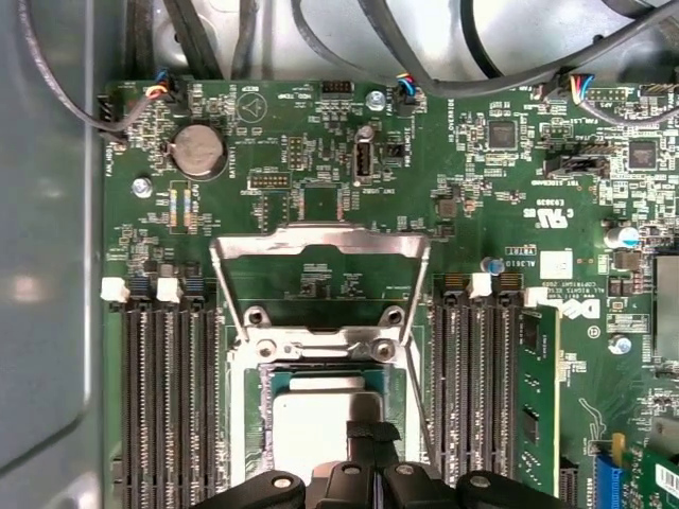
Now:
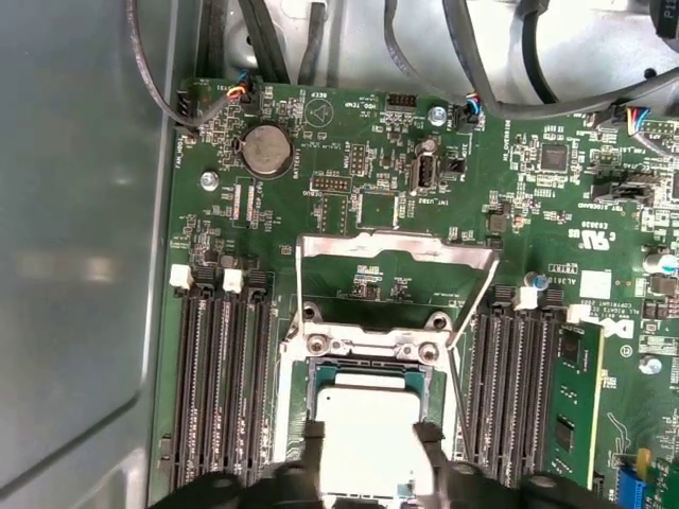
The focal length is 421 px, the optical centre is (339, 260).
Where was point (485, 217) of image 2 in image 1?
[434, 203]
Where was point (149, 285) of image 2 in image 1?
[85, 302]
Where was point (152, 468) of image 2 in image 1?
[106, 492]
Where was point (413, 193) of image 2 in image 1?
[356, 184]
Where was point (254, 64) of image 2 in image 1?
[183, 62]
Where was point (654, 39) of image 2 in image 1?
[598, 4]
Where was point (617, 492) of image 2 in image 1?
[595, 481]
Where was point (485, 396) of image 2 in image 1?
[448, 390]
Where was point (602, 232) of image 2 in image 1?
[558, 209]
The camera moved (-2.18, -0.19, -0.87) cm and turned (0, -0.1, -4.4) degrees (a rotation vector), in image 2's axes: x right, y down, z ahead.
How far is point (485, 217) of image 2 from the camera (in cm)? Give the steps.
Same point in image 1: (434, 203)
Lens distortion: small
Corrected for the turn = (434, 203) rotated by (0, 0.1, 4.4) degrees = (439, 210)
Parallax in x = 439 − 485 = -46 px
Pixels from centre = 439 − 339 = 100 px
Depth = (focal length × move right − pixels from centre × move ahead) ÷ parallax = (421 × (-2.18) − 100 × (-0.87)) ÷ (-46) = (-917.78 − (-87)) ÷ (-46) = -830.78 ÷ (-46) = 18.1 cm
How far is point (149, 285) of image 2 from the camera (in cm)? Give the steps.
Same point in image 1: (85, 302)
Lens distortion: small
Corrected for the turn = (85, 302) rotated by (0, 0.1, 4.4) degrees = (84, 282)
Parallax in x = 84 − 149 = -65 px
Pixels from centre = 84 − 339 = -255 px
Depth = (focal length × move right − pixels from centre × move ahead) ÷ parallax = (421 × (-2.18) − (-255) × (-0.87)) ÷ (-65) = (-917.78 − 221.85) ÷ (-65) = -1139.63 ÷ (-65) = 17.5 cm
